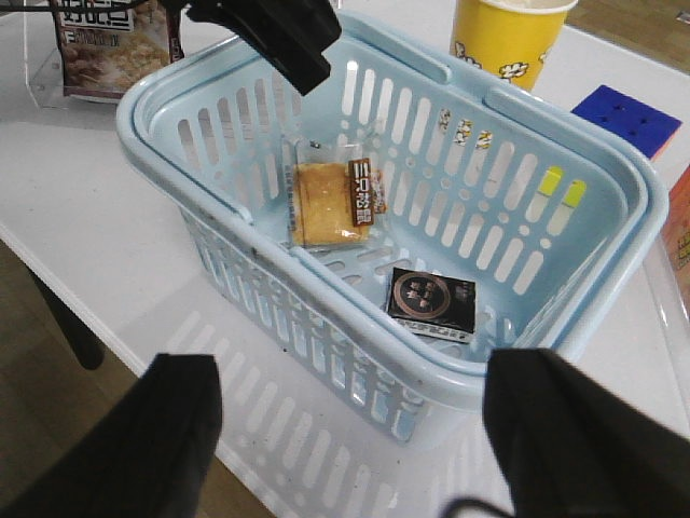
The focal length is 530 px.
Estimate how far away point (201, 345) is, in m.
0.444
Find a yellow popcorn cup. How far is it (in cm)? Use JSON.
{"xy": [507, 37], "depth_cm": 50.5}
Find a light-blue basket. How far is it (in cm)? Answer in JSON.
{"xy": [515, 199], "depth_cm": 41.9}
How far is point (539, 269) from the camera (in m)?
0.429
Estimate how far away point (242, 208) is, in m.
0.297
